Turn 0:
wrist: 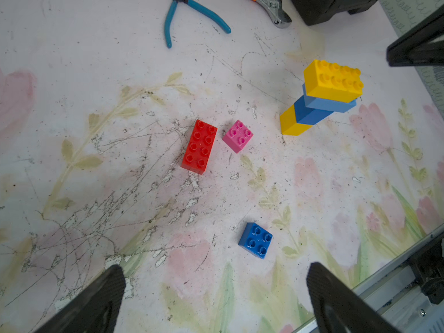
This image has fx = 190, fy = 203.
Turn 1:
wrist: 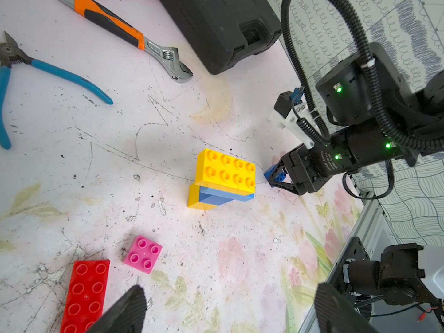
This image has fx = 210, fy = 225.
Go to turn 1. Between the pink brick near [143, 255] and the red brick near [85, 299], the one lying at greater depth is the pink brick.
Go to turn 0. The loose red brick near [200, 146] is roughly 1.2 in across.
